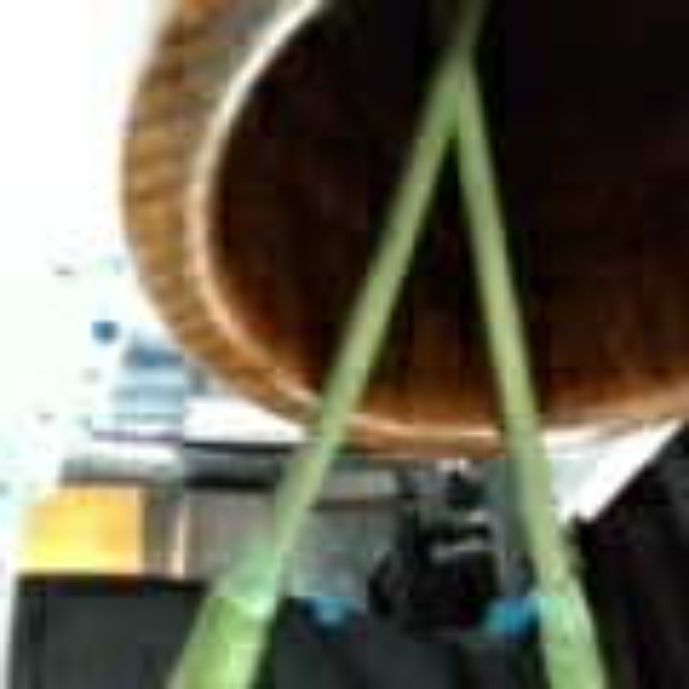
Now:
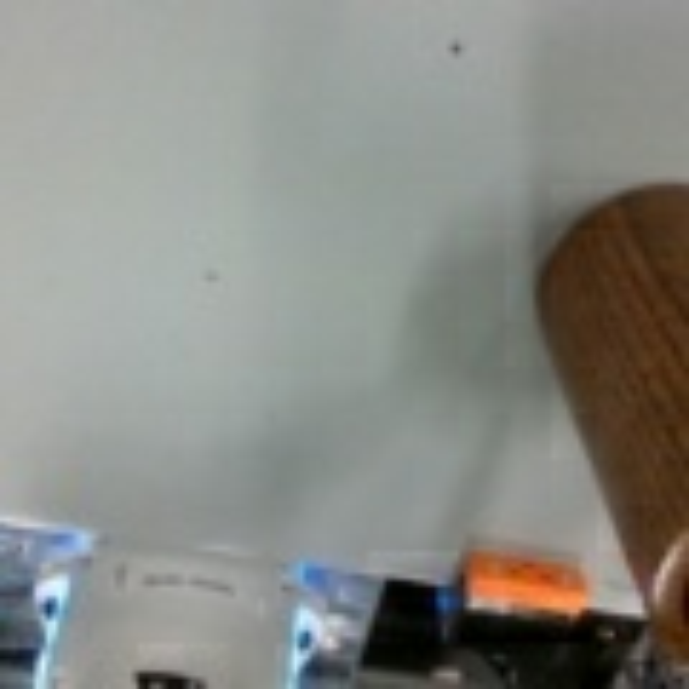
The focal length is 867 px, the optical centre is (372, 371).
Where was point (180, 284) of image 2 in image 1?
out of view
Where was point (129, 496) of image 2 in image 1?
out of view
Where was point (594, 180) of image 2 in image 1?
out of view
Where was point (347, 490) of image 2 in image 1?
out of view
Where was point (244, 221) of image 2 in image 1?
out of view
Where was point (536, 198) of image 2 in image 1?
out of view
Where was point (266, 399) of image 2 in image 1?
out of view
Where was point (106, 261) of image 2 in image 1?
out of view
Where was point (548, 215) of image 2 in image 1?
out of view
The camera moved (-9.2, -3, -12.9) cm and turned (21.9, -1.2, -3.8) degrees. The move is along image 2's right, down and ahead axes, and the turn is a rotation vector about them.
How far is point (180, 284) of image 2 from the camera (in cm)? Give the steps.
Same point in image 1: out of view, so can't triangulate
Estimated depth: about 33.5 cm
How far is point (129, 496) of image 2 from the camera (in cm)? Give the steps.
Same point in image 1: out of view, so can't triangulate
Estimated depth: about 39.4 cm
